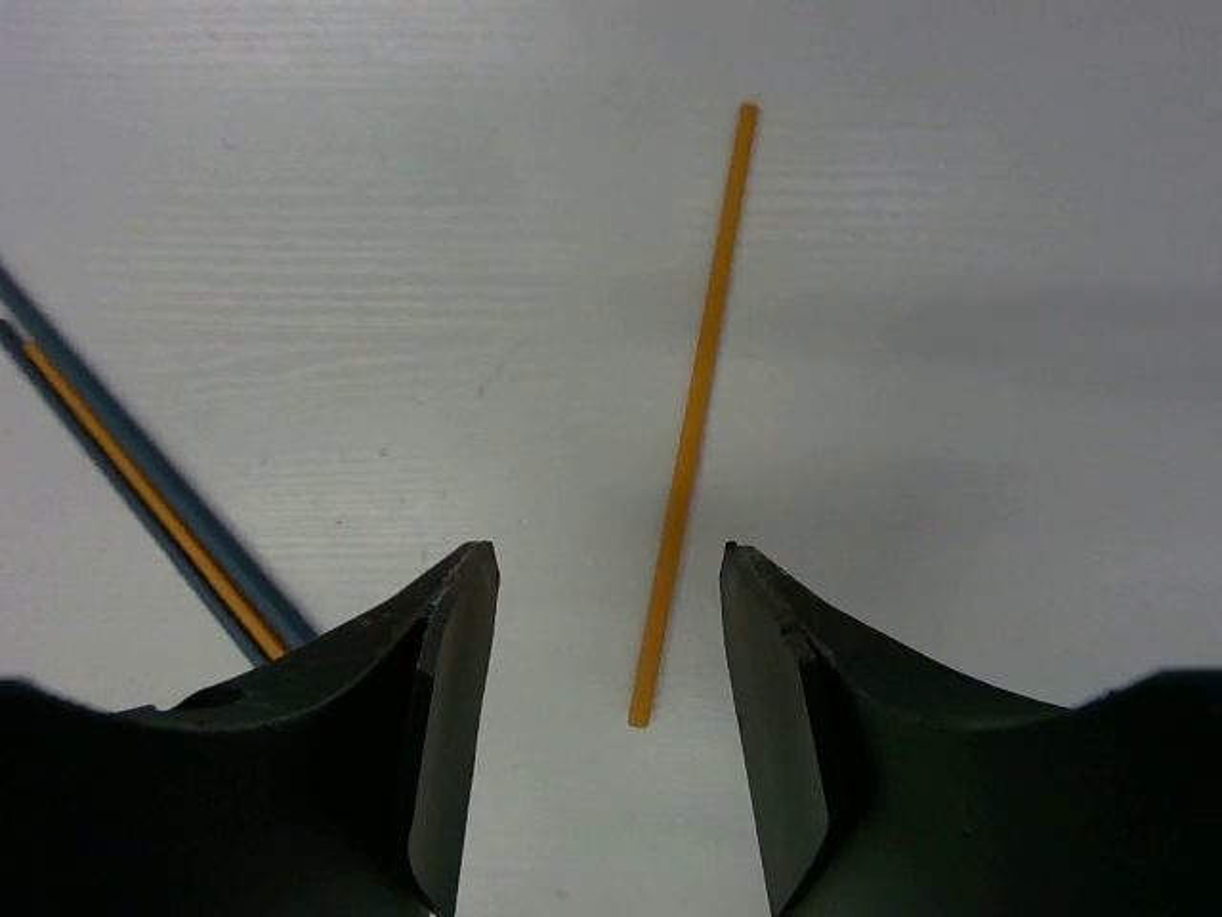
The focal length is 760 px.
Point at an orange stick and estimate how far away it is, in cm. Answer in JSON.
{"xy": [736, 186], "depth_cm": 18.7}
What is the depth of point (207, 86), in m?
0.185
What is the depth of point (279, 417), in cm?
21.5
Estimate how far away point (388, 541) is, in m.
0.227
